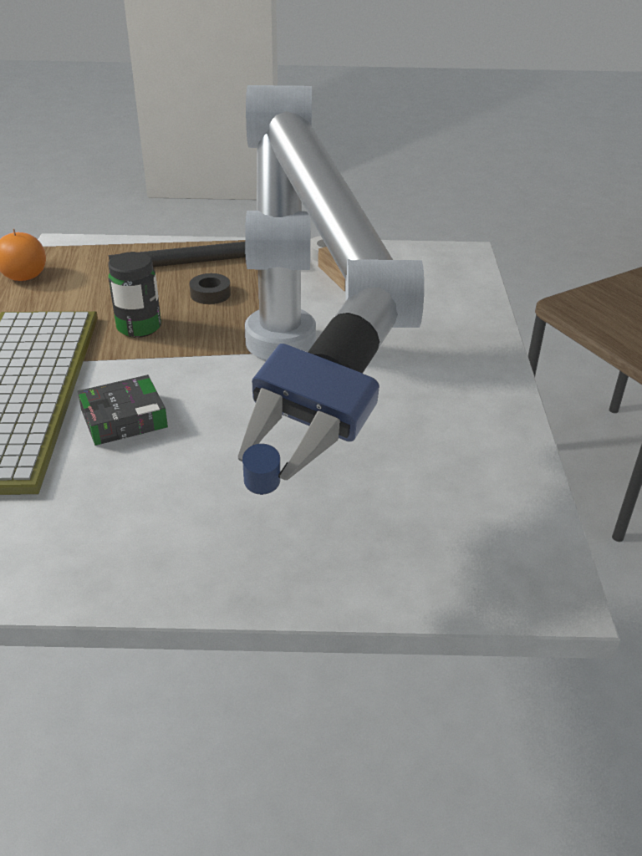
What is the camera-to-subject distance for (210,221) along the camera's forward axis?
3.456m

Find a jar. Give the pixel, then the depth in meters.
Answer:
[134,294], 1.077 meters

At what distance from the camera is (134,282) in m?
1.070

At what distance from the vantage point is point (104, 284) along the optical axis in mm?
1237

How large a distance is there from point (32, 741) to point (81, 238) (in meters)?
0.951

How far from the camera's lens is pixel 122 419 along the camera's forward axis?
3.076 feet

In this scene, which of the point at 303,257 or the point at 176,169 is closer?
the point at 303,257

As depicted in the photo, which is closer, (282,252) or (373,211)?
(282,252)

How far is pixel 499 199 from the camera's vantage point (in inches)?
144.56

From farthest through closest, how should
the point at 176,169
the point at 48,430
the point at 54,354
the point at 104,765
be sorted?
1. the point at 176,169
2. the point at 104,765
3. the point at 54,354
4. the point at 48,430

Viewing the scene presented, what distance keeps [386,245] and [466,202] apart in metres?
2.442

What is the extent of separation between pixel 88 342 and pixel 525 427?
0.568 meters

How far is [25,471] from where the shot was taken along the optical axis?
2.891 ft

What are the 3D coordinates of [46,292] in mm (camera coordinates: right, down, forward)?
(-398, -197, 1217)

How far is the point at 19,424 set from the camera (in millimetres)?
945

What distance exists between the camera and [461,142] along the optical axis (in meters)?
4.230

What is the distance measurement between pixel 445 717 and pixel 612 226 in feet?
8.129

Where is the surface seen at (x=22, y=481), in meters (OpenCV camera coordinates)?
(-0.310, 0.056, 0.873)
